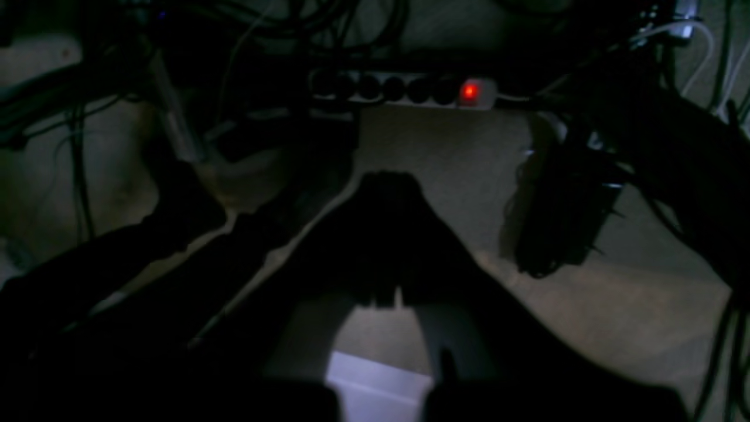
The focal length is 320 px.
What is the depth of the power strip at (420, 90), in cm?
54.5
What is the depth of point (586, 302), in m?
0.749
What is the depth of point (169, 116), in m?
0.683
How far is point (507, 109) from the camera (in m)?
0.587
